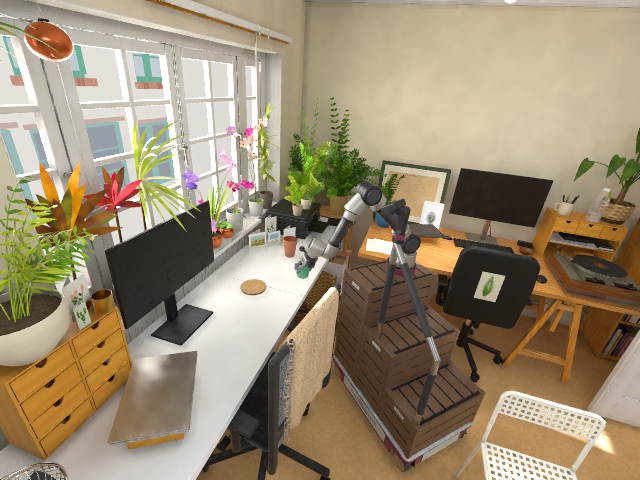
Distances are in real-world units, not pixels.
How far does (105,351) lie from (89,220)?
1.555 ft

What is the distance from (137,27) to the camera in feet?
4.390

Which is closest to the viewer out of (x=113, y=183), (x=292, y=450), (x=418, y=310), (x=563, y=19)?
(x=113, y=183)

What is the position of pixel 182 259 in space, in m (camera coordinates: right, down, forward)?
(-0.629, 0.089, 1.464)

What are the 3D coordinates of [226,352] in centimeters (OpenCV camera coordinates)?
(-41.8, 50.3, 143.1)

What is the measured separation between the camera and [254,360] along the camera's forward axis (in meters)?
1.402

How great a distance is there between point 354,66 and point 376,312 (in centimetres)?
200.8

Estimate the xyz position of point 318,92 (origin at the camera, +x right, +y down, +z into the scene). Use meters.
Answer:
(-0.013, -1.288, 2.796)

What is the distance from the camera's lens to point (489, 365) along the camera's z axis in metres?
2.445

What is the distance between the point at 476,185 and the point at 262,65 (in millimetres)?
1862

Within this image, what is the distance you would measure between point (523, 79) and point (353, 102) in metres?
1.264

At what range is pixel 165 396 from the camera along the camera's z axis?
3.621ft

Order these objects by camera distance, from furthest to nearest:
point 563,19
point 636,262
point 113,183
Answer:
point 636,262 > point 563,19 > point 113,183

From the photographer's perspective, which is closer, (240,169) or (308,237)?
(240,169)

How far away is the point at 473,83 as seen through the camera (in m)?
2.431

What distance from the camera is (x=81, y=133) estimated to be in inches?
47.57

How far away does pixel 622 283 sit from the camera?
2.041 metres

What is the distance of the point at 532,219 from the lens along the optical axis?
97.53 inches

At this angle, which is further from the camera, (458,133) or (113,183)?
(458,133)

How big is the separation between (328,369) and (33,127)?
19.092 ft

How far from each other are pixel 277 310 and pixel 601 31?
2.745 metres

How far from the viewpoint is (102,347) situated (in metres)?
1.116

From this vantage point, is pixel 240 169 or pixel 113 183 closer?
pixel 113 183
